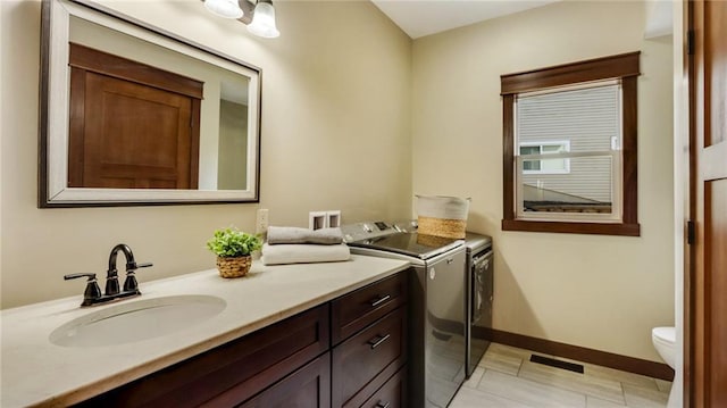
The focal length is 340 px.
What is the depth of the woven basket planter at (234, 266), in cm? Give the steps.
Endpoints: (216, 263), (252, 262)
Physical span ~ 14.4 cm
Apparent span = sqrt((252 - 216)**2 + (263 - 262)**2) = 36 px
Depth = focal length * physical span / apparent span = 340 * 14.4 / 36 = 136.0 cm
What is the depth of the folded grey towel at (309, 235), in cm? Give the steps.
Endpoints: (266, 235), (342, 235)
Physical span ~ 37.6 cm
Apparent span = 342 - 266 = 76 px
Depth = focal length * physical span / apparent span = 340 * 37.6 / 76 = 168.2 cm
